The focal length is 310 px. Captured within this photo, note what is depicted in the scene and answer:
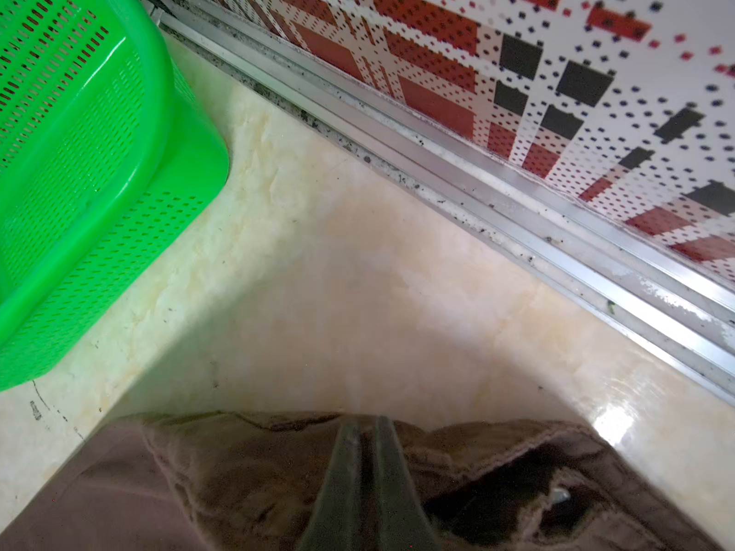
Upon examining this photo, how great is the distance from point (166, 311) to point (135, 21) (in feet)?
0.656

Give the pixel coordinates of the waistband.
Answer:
(493, 443)

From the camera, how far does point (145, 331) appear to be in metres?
0.278

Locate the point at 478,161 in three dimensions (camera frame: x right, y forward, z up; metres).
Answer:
(0.089, 0.249, 0.085)

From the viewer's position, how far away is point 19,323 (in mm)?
196

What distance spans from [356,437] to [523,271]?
0.517ft

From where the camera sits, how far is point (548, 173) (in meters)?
0.229

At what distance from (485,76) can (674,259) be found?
0.581 feet

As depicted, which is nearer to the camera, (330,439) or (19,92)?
(330,439)

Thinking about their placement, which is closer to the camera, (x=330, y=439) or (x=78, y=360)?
(x=330, y=439)

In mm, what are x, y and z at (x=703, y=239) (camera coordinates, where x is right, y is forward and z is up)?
(198, 185, 20)

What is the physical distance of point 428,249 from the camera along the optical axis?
0.700 ft

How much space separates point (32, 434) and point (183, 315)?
8.66 inches

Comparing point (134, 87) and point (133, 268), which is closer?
point (133, 268)

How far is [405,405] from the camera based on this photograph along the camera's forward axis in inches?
8.26

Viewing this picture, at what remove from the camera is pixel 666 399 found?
0.566 feet

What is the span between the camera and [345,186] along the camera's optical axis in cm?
23.3

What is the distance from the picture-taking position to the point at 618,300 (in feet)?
0.649
